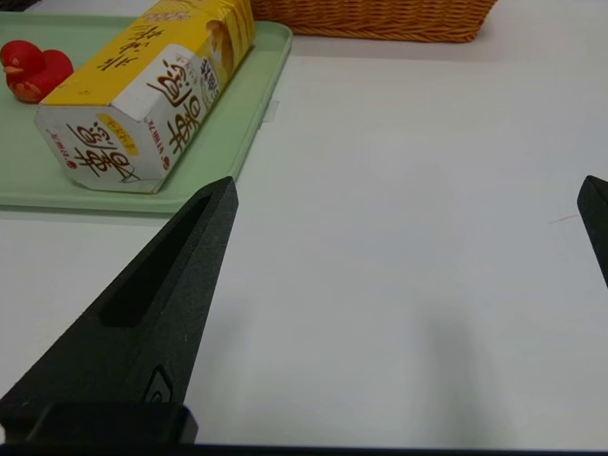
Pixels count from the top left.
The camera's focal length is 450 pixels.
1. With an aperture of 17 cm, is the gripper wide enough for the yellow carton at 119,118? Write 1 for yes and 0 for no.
1
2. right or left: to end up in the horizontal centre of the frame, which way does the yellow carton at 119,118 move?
right
